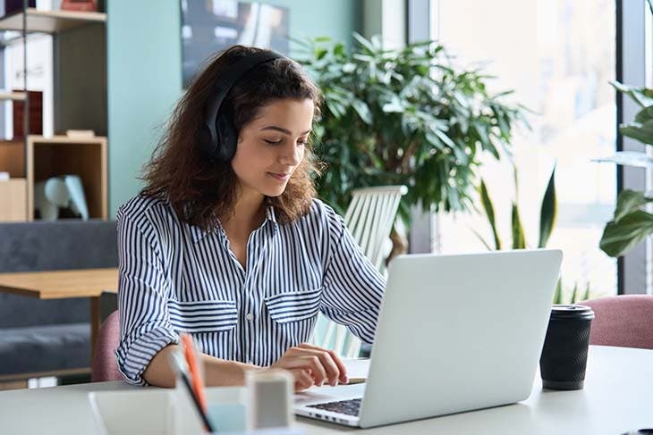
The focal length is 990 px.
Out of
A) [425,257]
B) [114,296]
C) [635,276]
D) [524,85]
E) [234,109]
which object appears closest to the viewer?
[425,257]

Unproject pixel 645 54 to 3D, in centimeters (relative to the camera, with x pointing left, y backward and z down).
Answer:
(-133, -412, -68)

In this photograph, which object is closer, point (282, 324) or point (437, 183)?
point (282, 324)

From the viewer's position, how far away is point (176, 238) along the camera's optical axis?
5.76 ft

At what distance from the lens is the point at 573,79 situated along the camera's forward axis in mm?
5195

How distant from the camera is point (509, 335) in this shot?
1308 millimetres

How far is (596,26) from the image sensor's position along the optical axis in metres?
4.91

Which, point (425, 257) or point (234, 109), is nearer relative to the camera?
point (425, 257)

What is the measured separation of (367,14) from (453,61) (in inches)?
21.4

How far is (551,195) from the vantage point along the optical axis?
3703mm

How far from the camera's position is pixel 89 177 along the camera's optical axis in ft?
15.2

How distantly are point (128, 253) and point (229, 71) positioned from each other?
376 millimetres

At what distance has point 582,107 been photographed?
5074 millimetres

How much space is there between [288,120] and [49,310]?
284 cm

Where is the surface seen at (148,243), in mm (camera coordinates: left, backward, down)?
(302, -1670, 44)

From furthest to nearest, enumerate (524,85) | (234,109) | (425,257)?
(524,85)
(234,109)
(425,257)

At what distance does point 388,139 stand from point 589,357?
8.56 feet

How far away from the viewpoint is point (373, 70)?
437 centimetres

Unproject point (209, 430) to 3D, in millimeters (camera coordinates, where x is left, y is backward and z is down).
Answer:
(88, -746, 162)

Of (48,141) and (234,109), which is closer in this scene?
(234,109)

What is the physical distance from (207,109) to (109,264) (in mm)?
2813

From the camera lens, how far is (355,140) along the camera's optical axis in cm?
434

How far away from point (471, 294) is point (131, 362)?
578mm
